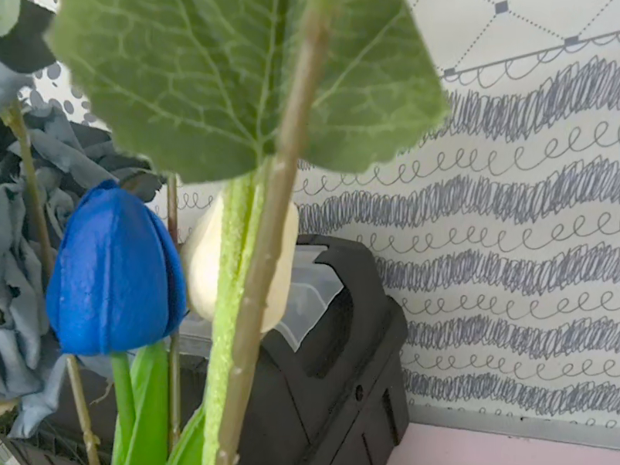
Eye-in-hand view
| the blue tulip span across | 3.4 cm. |
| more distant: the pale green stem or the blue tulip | The blue tulip. |
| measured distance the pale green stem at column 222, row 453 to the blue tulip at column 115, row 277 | 5.5 cm. |
